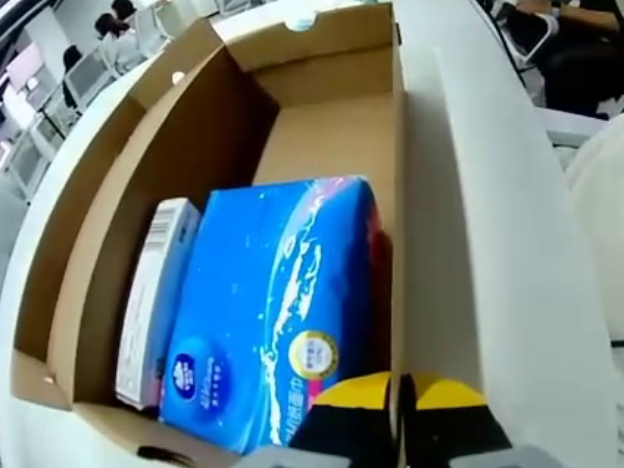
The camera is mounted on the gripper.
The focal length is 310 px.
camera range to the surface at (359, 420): 0.075 m
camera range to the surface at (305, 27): 0.220 m
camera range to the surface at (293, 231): 0.146 m
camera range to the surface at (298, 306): 0.126 m
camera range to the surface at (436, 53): 0.302 m
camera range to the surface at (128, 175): 0.168 m
